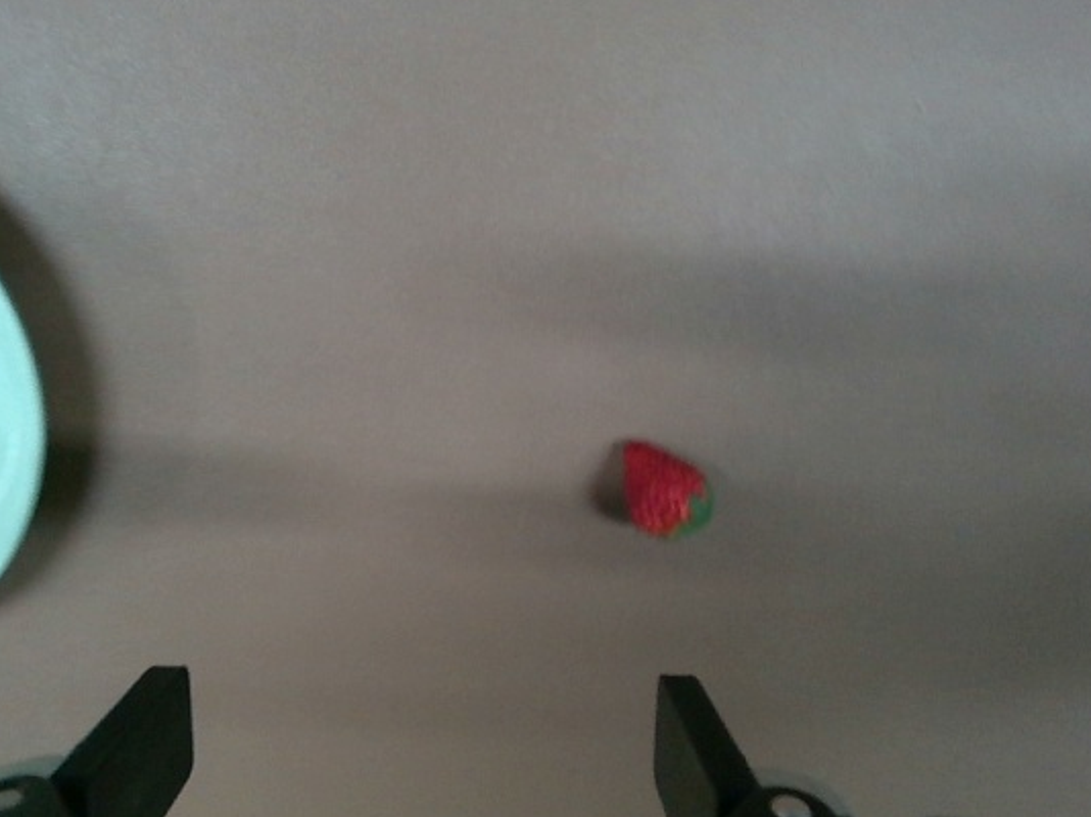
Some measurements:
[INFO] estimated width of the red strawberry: 0.030 meters.
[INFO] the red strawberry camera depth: 0.284 meters.
